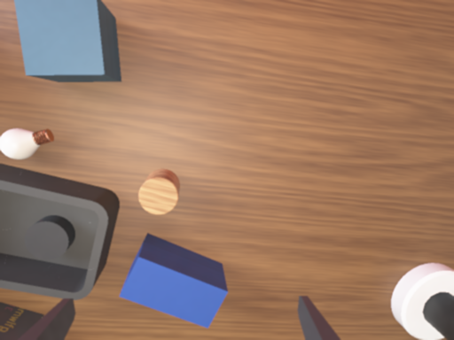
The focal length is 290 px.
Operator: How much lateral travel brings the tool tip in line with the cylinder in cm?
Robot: left by 3.8 centimeters
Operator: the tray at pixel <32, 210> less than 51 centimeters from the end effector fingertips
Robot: yes
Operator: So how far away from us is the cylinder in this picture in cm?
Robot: 24.6 centimeters
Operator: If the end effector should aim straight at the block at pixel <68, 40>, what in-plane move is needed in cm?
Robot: left by 9.2 centimeters, up by 10.6 centimeters
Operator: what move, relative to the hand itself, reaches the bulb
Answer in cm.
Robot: left by 15.0 centimeters, up by 3.0 centimeters, forward by 15.6 centimeters
